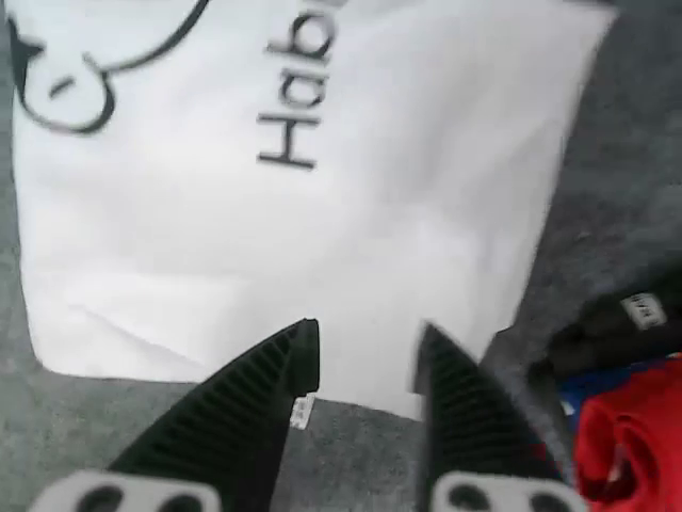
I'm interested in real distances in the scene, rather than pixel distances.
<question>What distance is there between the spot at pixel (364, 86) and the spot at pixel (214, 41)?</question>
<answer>5.3 centimeters.</answer>
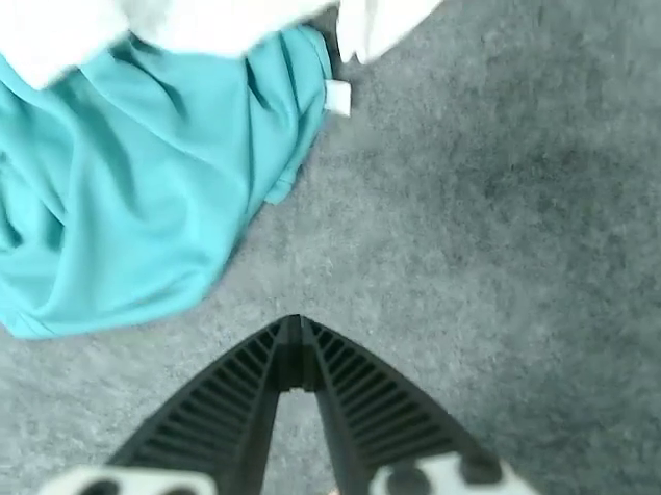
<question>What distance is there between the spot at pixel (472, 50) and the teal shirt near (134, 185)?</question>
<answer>17.0 centimeters.</answer>
